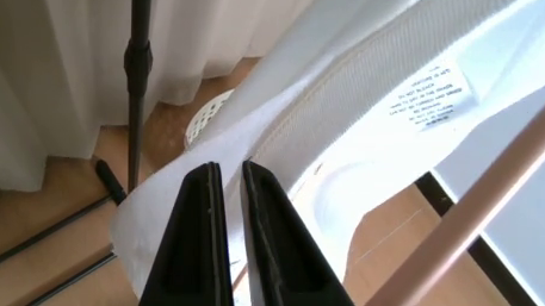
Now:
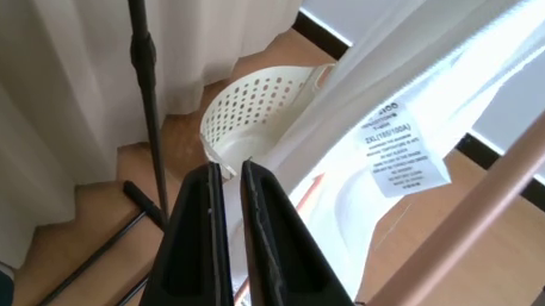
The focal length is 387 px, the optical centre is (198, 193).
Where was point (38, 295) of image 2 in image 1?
out of view
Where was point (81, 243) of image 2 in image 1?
[41, 213]
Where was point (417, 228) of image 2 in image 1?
[375, 269]
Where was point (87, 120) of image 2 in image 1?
[72, 95]
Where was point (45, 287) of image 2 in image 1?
out of view
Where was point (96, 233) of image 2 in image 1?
[58, 206]
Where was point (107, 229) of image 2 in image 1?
[72, 204]
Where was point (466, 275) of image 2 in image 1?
out of view
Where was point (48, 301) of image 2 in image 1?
out of view
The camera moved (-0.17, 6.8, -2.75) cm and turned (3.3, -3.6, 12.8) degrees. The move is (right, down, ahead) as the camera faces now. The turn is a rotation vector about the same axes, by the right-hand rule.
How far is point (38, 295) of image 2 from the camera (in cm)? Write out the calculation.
Match in image 1: out of view, so can't triangulate
Estimated depth: about 115.9 cm
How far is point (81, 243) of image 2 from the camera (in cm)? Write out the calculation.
Match in image 1: (41, 213)
Lens distortion: small
Without the rotation = (41, 213) rotated by (-3.3, 3.6, -12.8) degrees = (78, 266)
Shift in y = 266 - 243 = 23 px
Pixels from centre = 266 - 193 = 73 px
Depth = (focal length * move down - pixels from centre * move ahead) / shift = (387 * 6.8 - 73 * (-2.75)) / 23 = (2631.6 - (-200.75)) / 23 = 2832.35 / 23 = 123.1 cm
